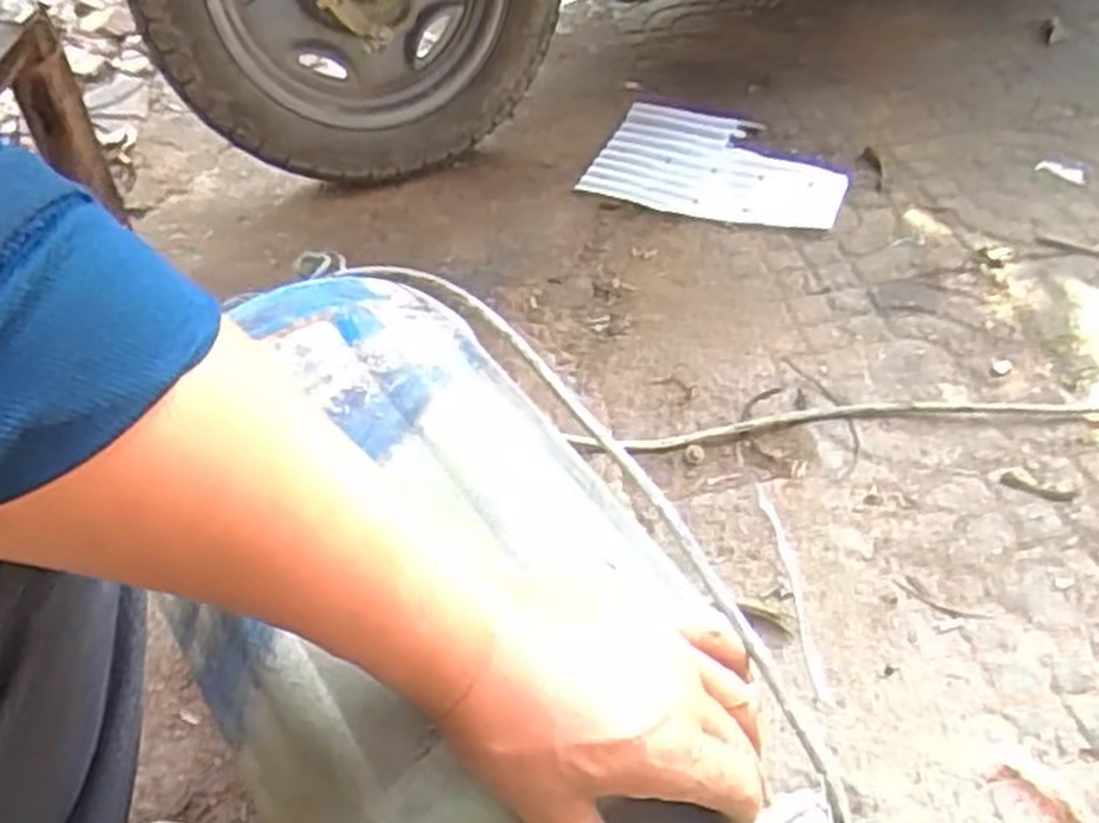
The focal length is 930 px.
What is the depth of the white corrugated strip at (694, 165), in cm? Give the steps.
Opposite edges: (602, 147), (847, 192)
Actual size ≈ 29.6 cm
Size in the image = sqrt((847 - 602)^2 + (192 - 147)^2) = 249 px
Depth = focal length * actual size / size in the image = 930 * 29.6 / 249 = 110.6 cm
